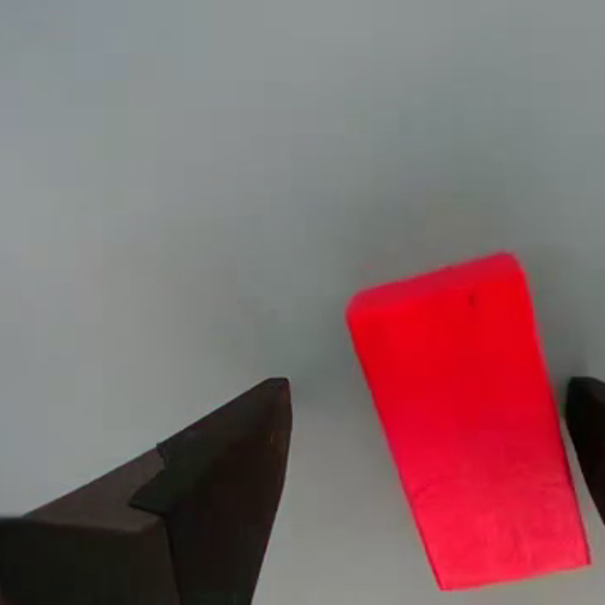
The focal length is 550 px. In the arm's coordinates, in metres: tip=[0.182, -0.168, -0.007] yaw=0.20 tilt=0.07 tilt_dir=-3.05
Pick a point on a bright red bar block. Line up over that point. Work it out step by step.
Bright red bar block: at (441, 325)
Going straight down, the gripper lands at: (426, 402)
Error right in the image ≈ 0.002 m
Error up in the image ≈ 0.021 m
Image right, in the arm's axes = (cos(yaw), sin(yaw)) = (cos(0.20), sin(0.20)) = (0.980, 0.199)
Image up, in the arm's axes = (-sin(yaw), cos(yaw)) = (-0.199, 0.980)
Move = error right × image right + error up × image up = 0.002 × (0.980, 0.199) + 0.021 × (-0.199, 0.980) = (-0.002, 0.021) m
Target = tip + move = (0.182, -0.168) + (-0.002, 0.021) = (0.180, -0.147) m
Distance to move = √((-0.002)² + 0.021²) = 0.021 m
Lined up to begin with (within 0.02 m)? 0.021 ≥ 0.02, so no
